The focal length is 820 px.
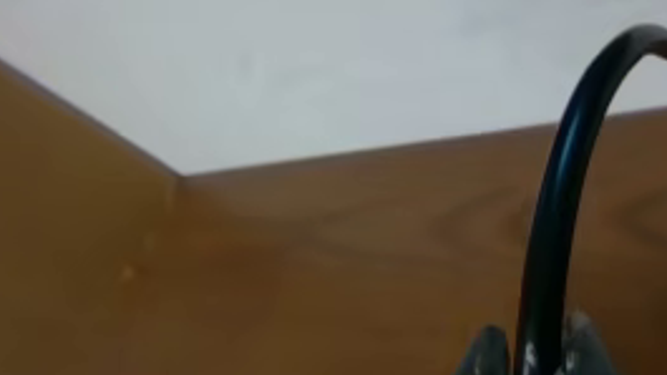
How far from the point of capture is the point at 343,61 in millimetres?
781

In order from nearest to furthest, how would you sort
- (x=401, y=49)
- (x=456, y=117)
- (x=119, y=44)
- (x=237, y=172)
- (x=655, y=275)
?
(x=655, y=275)
(x=401, y=49)
(x=456, y=117)
(x=119, y=44)
(x=237, y=172)

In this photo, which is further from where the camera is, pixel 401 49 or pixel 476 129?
pixel 476 129

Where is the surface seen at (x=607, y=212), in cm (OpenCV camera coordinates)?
(22.1, 2.2, 63.8)

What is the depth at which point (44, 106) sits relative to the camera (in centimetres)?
111.1

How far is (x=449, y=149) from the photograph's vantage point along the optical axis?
81.8 cm

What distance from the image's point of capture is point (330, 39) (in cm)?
75.5

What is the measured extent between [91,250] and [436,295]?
56.3cm

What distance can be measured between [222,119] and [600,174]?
479 millimetres

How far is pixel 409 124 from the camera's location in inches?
32.85

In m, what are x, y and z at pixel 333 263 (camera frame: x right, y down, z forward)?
(0.005, 0.075, 0.857)

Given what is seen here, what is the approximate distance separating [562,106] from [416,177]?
18.7cm

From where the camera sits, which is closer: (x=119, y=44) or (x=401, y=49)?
(x=401, y=49)

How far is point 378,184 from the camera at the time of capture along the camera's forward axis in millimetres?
869

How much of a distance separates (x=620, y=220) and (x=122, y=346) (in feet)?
2.163

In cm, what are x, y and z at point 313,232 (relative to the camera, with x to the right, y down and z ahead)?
(-1.7, 4.7, 91.0)

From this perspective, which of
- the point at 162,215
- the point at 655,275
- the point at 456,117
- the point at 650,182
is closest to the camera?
the point at 655,275

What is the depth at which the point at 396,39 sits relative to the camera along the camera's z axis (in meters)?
0.713

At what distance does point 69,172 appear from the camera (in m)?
1.126

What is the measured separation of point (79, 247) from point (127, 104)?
203mm

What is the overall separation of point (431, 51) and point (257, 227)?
0.369m

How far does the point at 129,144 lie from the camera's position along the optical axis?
1167 mm

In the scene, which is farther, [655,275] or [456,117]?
[456,117]
